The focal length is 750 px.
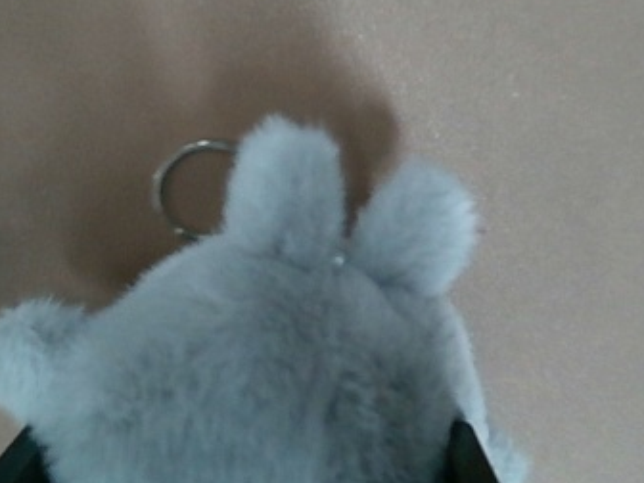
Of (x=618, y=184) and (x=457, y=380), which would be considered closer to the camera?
(x=457, y=380)

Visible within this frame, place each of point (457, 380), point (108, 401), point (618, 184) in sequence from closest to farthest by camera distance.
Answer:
point (108, 401) < point (457, 380) < point (618, 184)

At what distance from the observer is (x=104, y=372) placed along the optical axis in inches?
5.08

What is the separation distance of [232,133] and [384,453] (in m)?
0.068

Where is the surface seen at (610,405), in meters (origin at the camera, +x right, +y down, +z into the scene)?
(0.079, 0.045, 0.209)

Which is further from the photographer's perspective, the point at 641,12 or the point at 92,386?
the point at 641,12

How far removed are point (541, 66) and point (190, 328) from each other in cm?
9.0

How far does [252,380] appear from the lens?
0.130 meters

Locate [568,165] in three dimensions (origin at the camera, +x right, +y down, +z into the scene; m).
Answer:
(0.056, -0.017, 0.169)

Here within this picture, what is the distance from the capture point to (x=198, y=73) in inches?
5.63

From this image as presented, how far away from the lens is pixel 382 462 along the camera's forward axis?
0.135 m

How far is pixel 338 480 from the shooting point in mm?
131

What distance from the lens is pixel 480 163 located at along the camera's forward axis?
6.48 inches

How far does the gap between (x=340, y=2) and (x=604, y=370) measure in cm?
12.4

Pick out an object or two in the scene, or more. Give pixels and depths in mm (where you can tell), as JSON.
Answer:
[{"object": "metal ring", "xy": [184, 184]}, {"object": "plush toy", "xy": [252, 395], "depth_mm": 129}]

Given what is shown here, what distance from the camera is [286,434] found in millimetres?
130

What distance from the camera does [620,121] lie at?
0.166 metres
